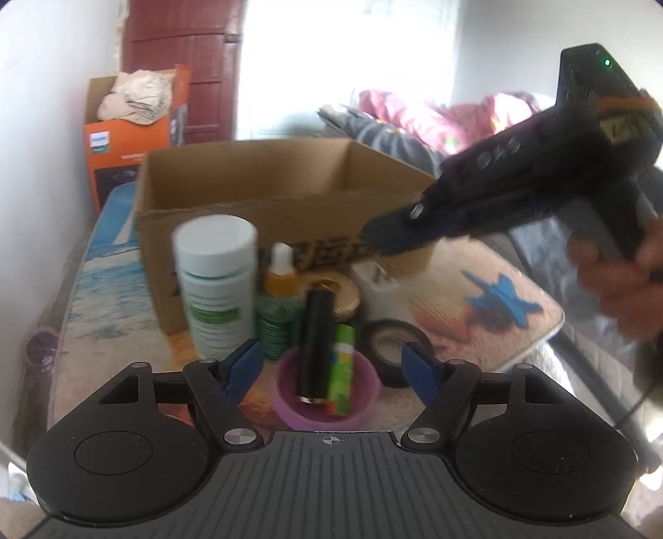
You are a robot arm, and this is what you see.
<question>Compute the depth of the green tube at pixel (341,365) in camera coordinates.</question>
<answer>Estimated at 7 in.</answer>
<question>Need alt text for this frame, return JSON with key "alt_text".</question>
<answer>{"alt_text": "Gripper camera view of a cluttered table with bottles, a roll of tape and a cardboard box, while a hand holds another gripper at the right."}</answer>
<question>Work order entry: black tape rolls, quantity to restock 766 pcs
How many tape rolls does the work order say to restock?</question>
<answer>766 pcs</answer>
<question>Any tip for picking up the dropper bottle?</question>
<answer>Grip it gently around the body rather than by the dropper top, and keep it upright.</answer>
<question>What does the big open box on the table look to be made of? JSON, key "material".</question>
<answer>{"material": "cardboard"}</answer>
